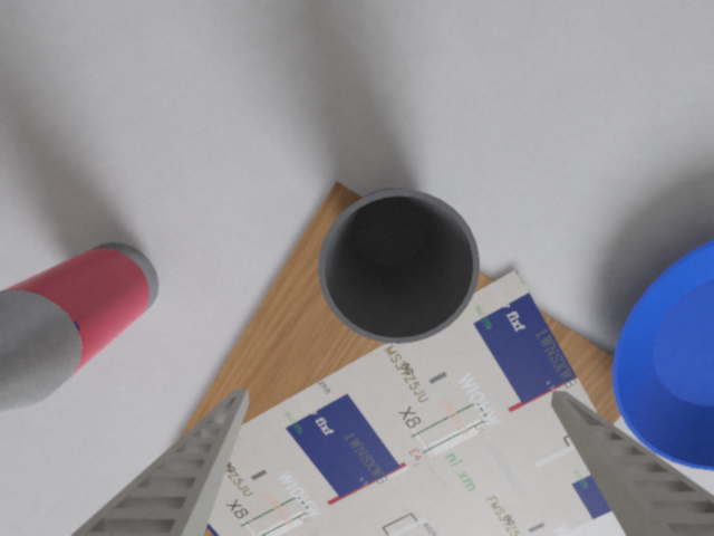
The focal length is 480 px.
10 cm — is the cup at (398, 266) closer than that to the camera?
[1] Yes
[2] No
2
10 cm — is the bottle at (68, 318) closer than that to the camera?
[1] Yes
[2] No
2
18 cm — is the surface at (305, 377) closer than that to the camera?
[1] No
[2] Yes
1
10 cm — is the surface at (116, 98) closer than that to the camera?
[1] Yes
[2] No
2
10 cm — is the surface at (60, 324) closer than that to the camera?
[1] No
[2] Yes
1
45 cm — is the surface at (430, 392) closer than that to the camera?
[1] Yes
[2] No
1
